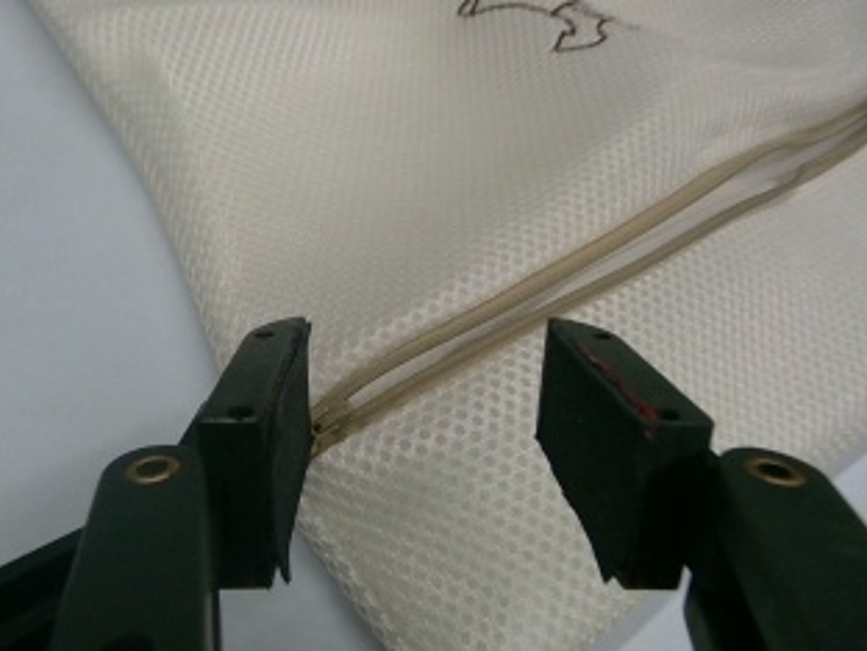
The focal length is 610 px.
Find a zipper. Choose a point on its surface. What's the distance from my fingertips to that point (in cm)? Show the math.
Where the fingertips would meet: pixel (421, 374), depth ≈ 11.4 cm
Zipper: pixel (765, 173), depth ≈ 24.6 cm
Forward = object depth - fingertip depth = 24.6 - 11.4 = 13.2 cm
Right of the fingertips ≈ 15.3 cm
Down from the fingertips ≈ -7.3 cm
Distance = √(forward² + right² + down²) = √(13.2² + 15.3² + (-7.3)²) = 21.5 cm
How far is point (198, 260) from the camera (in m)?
0.187
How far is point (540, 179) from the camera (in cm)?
21.5
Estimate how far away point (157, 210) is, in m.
0.199
